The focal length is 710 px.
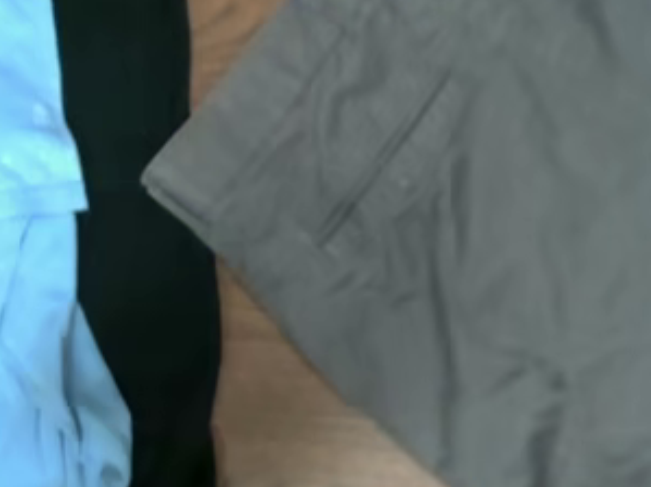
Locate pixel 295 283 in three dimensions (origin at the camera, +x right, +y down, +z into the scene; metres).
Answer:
(-0.018, 0.024, 0.420)

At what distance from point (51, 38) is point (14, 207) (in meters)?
0.101

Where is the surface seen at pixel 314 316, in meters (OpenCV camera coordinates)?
(-0.007, 0.044, 0.420)

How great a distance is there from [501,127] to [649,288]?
0.427 feet

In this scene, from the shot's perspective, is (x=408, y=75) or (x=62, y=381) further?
(x=408, y=75)

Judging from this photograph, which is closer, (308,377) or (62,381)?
(62,381)

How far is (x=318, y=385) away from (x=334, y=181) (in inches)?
4.80

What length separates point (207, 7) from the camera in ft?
1.400

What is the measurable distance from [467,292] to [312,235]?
0.098m

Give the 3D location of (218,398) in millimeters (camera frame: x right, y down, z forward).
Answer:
(-64, 93, 419)

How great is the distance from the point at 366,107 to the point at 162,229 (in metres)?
0.140

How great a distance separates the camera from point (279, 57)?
42.5 centimetres

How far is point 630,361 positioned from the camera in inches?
16.53

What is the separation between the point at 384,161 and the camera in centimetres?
42.3

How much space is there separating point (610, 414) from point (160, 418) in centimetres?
26.6

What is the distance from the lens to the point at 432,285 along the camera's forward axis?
16.57 inches

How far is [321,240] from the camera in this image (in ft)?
1.382

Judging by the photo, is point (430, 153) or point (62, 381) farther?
point (430, 153)

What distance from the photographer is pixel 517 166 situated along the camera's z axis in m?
0.423

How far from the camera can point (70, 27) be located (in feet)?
1.335

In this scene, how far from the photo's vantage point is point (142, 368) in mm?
408
